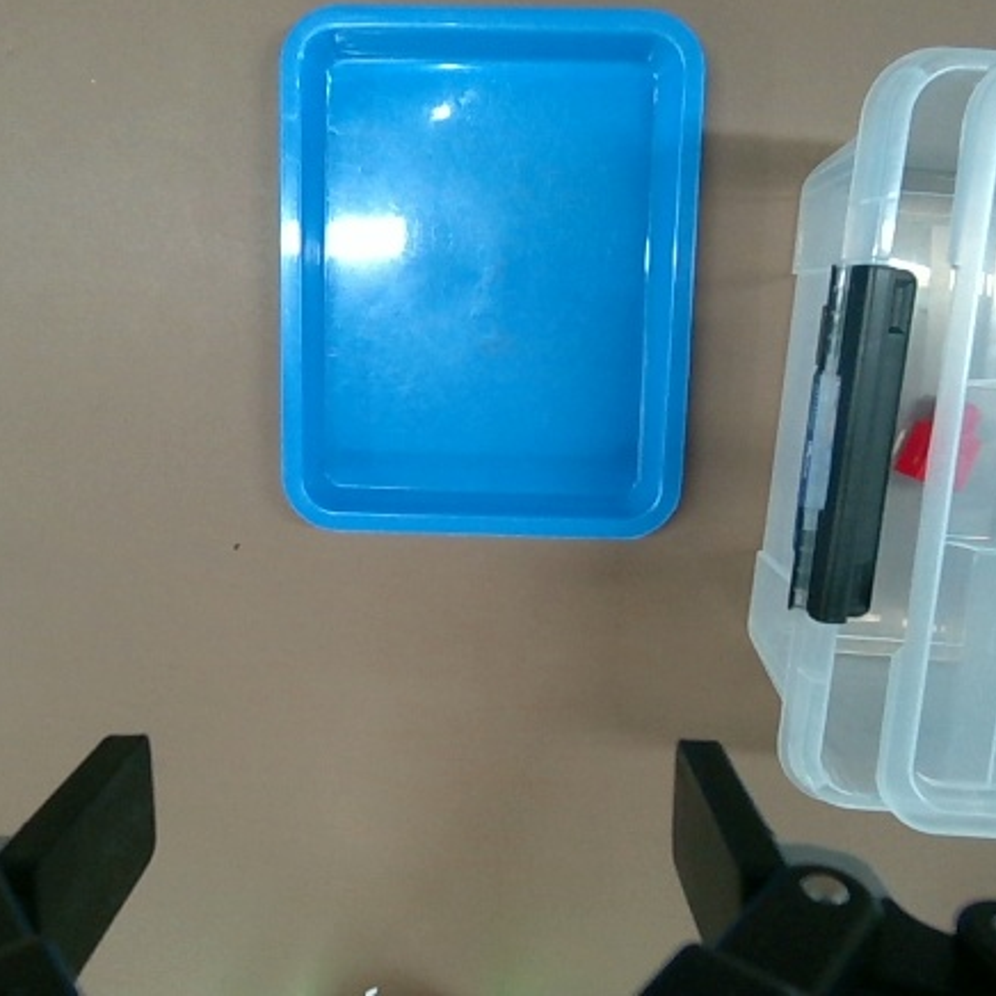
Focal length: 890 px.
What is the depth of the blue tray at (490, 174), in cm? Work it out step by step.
Real size: about 33.2 cm
Opposite edges: (488, 532), (494, 9)
Apparent size = sqrt((494 - 488)^2 + (532 - 9)^2) = 523 px
Depth = focal length * real size / apparent size = 890 * 33.2 / 523 = 56.5 cm
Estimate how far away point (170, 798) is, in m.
0.66
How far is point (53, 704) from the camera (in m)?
0.65
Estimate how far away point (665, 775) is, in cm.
64.8
